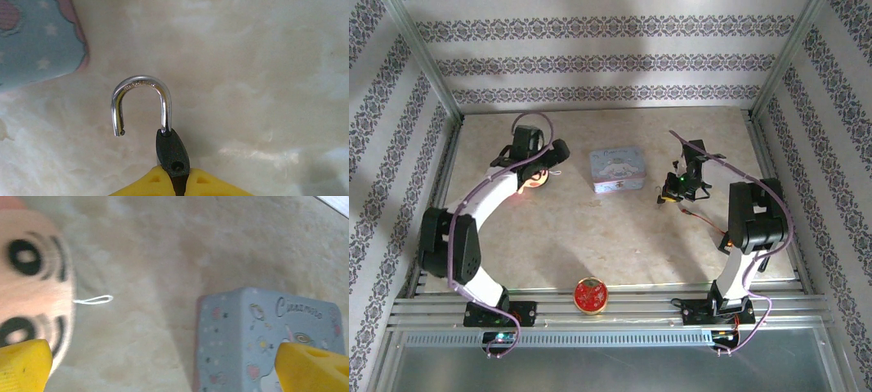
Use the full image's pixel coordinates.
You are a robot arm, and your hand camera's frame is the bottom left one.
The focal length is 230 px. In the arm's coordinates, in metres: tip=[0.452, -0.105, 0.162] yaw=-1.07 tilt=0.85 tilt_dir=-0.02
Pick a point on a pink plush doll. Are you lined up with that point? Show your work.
Pink plush doll: pixel (27, 286)
Spot straight below the gripper: (89, 339)
Error right in the image ≈ -0.055 m
Error up in the image ≈ 0.031 m
Image right, in the arm's axes = (cos(yaw), sin(yaw)) = (cos(-1.07), sin(-1.07)) = (0.480, -0.877)
Image up, in the arm's axes = (-sin(yaw), cos(yaw)) = (0.877, 0.480)
Move = error right × image right + error up × image up = -0.055 × (0.480, -0.877) + 0.031 × (0.877, 0.480) = (0.001, 0.063) m
Goal = tip + move = (0.452, -0.105) + (0.001, 0.063) = (0.453, -0.042) m
Distance to move = √(0.001² + 0.063²) = 0.063 m
Lined up (within 0.02 m)? 0.063 ≥ 0.02, so no
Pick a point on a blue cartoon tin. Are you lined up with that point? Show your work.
Blue cartoon tin: pixel (268, 349)
Spot straight below the gripper: (89, 339)
Error right in the image ≈ 0.155 m
Error up in the image ≈ -0.008 m
Image right, in the arm's axes = (cos(yaw), sin(yaw)) = (cos(-1.07), sin(-1.07)) = (0.480, -0.877)
Image up, in the arm's axes = (-sin(yaw), cos(yaw)) = (0.877, 0.480)
Move = error right × image right + error up × image up = 0.155 × (0.480, -0.877) + (-0.008) × (0.877, 0.480) = (0.067, -0.140) m
Goal = tip + move = (0.452, -0.105) + (0.067, -0.140) = (0.519, -0.245) m
Distance to move = √(0.067² + (-0.140)²) = 0.155 m
Lined up (within 0.02 m)? 0.155 ≥ 0.02, so no
